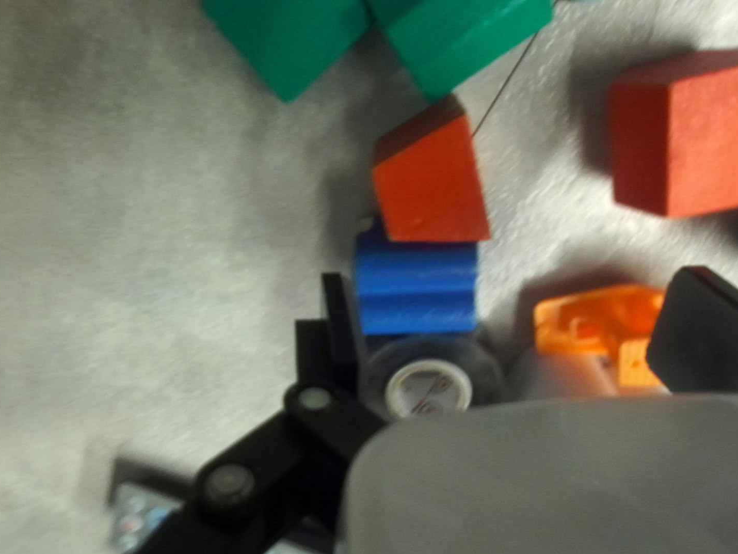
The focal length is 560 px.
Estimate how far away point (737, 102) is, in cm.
15.0
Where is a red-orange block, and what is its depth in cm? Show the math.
Location: (436, 186)
Edge pixels: (373, 185), (475, 166)
Apparent size = √((475 - 373)² + (185 - 166)²) = 104 px
True size ≈ 3.0 cm
Distance = focal length · true size / apparent size = 560 · 3.0 / 104 = 16.2 cm
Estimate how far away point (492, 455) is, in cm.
7.5
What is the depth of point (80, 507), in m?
0.319
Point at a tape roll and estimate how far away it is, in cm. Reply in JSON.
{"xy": [430, 398], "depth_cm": 22.0}
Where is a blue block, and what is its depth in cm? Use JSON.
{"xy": [415, 289], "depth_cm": 19.1}
